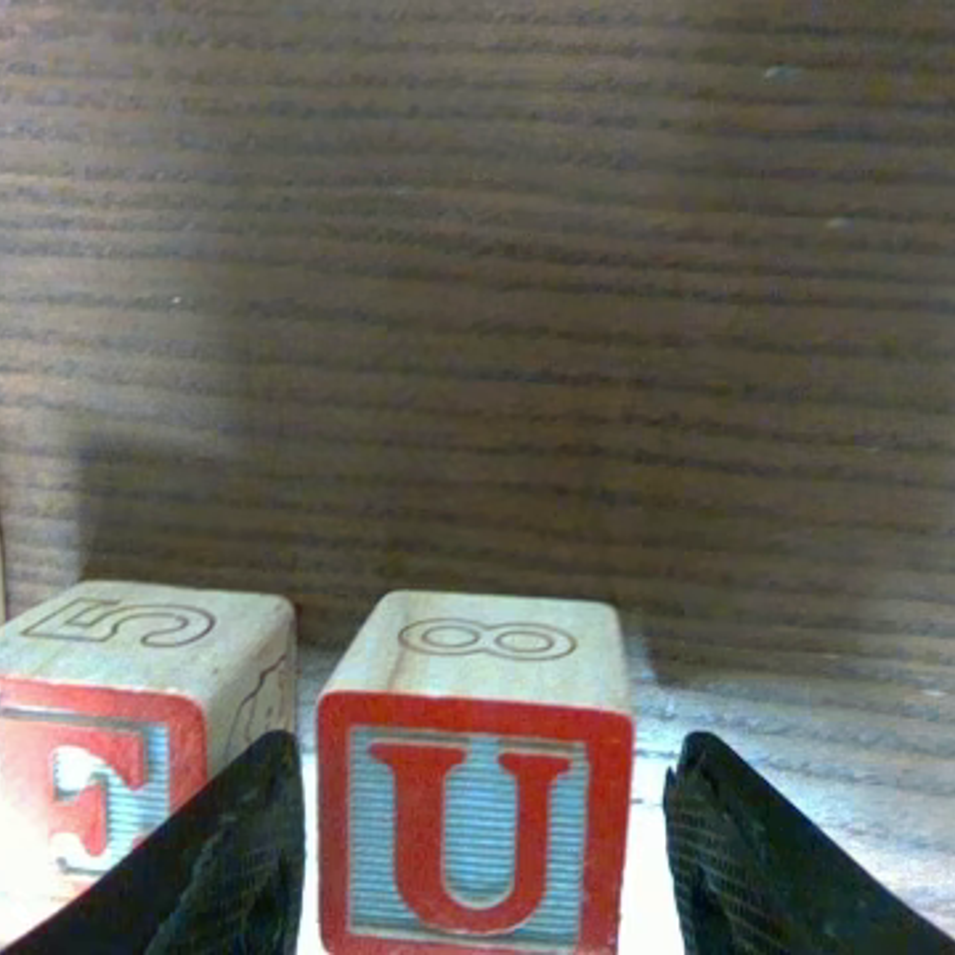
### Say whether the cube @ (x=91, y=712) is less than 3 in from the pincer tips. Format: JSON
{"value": true}

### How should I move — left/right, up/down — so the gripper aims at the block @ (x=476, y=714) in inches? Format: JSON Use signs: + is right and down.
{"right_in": 0.0, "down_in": -0.7}

